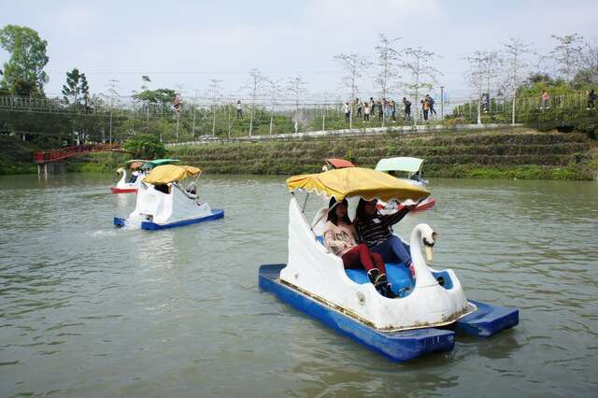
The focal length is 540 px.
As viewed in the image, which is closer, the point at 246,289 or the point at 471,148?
the point at 246,289

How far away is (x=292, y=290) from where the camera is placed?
7957 mm

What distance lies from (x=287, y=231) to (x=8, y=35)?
228 ft

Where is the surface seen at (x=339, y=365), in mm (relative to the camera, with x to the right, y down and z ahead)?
(450, 1848, 5984)

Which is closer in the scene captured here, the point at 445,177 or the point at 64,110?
the point at 445,177

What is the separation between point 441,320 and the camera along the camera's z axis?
625 centimetres

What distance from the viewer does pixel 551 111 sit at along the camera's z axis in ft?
126

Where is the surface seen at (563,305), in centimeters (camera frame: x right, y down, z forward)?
(392, 158, 799)

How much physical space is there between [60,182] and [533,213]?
106 ft

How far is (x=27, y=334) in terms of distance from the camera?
7.19 meters

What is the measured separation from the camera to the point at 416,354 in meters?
5.73

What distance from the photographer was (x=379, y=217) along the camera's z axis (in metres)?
7.91

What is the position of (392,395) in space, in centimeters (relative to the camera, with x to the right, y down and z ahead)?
(92, 194, 532)

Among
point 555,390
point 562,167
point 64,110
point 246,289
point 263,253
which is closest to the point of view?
point 555,390

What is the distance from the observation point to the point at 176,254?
12281 mm

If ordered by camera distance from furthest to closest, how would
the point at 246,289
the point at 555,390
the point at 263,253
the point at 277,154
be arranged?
the point at 277,154, the point at 263,253, the point at 246,289, the point at 555,390

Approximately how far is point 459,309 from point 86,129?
63295mm

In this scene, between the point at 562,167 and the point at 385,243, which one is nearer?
the point at 385,243

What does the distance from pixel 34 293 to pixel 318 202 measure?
14.7 metres

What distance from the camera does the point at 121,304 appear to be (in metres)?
8.45

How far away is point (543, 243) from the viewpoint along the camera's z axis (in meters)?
12.8

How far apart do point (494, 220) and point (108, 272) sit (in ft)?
37.2

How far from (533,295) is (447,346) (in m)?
3.36
